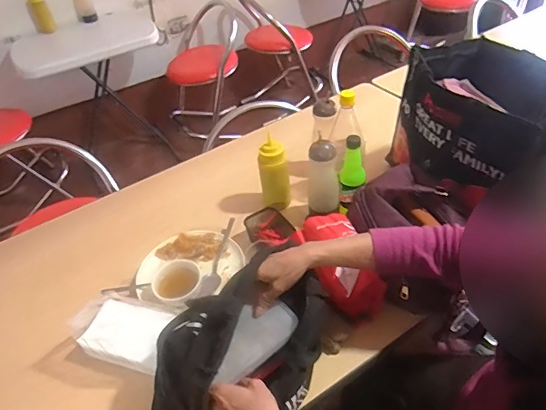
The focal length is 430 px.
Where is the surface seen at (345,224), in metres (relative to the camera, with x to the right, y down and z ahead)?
(0.138, 0.037, 0.819)

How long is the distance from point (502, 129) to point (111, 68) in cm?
186.6

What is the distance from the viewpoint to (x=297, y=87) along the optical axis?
2.785 m

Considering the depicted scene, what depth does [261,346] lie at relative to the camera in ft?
2.108

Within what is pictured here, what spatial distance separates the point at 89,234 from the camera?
104.2 centimetres

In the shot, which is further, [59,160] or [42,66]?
[59,160]

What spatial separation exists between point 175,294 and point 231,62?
5.335ft

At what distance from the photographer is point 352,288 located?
0.733 meters

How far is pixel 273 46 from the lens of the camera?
252.5cm

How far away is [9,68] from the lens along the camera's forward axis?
1837 millimetres

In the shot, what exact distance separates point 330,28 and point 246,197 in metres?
2.046

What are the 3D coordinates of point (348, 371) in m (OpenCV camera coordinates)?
(0.129, 0.281, 0.730)

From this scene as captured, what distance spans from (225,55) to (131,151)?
86.0cm

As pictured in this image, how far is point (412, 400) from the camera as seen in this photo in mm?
1201

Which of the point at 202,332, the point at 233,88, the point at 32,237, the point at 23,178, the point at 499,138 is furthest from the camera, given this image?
the point at 233,88

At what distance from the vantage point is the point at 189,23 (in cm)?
223.2

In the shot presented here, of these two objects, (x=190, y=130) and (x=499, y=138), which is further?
(x=190, y=130)

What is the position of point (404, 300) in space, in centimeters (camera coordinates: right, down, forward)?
(22.9, 16.6, 74.7)

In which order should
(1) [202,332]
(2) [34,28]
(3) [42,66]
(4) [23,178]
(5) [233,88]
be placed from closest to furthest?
(1) [202,332] < (3) [42,66] < (2) [34,28] < (4) [23,178] < (5) [233,88]

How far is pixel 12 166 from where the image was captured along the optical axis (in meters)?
2.332

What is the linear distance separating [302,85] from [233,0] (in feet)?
2.470

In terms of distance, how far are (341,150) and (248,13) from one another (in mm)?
1660

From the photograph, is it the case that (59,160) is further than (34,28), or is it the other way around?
(59,160)
